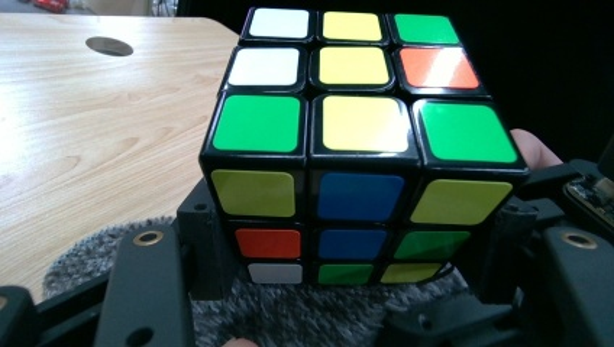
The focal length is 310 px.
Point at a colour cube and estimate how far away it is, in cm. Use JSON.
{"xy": [364, 165], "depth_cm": 6.1}
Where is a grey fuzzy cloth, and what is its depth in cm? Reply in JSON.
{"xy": [338, 314], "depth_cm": 16.6}
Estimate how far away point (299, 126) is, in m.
0.07
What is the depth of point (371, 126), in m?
0.07
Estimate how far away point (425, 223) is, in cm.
7.5
